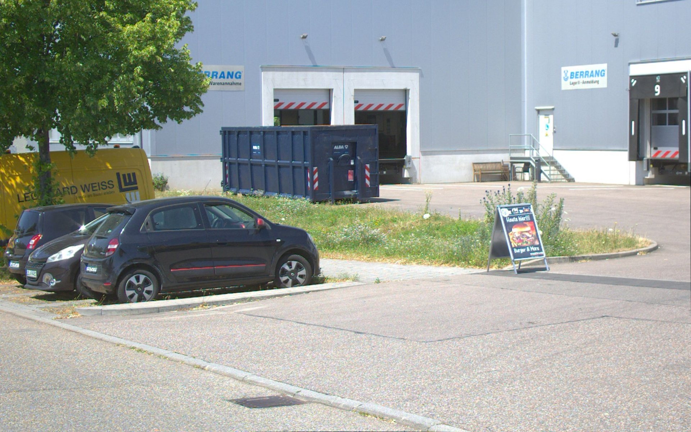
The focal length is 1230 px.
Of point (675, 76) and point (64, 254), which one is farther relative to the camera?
point (675, 76)

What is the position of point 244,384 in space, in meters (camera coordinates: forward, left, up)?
(10.88, 0.87, -1.51)

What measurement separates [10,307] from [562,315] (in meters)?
8.91

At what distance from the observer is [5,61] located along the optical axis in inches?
880

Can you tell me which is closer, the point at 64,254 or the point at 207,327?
the point at 207,327

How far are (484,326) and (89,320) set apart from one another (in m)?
5.69

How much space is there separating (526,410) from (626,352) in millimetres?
2770

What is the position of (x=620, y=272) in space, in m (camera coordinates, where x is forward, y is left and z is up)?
(18.35, -4.12, -0.90)

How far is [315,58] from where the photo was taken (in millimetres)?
51354

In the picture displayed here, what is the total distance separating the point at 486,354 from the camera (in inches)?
453

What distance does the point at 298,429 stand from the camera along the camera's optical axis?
8599 millimetres

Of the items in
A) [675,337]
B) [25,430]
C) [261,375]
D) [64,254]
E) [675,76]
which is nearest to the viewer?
[25,430]

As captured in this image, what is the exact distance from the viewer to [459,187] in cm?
4622

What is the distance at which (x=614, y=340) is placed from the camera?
39.0 ft

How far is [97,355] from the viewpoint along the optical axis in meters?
12.9

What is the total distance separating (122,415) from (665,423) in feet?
12.9

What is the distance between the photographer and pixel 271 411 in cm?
953

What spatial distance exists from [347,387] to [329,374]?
0.71m

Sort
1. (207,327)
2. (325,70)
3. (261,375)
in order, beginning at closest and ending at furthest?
(261,375) < (207,327) < (325,70)

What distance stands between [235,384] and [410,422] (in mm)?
2701

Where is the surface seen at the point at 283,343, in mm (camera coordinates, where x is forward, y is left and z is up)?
(13113, 637, -1391)

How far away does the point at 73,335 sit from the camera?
15.0 metres

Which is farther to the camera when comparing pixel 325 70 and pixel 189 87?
pixel 325 70
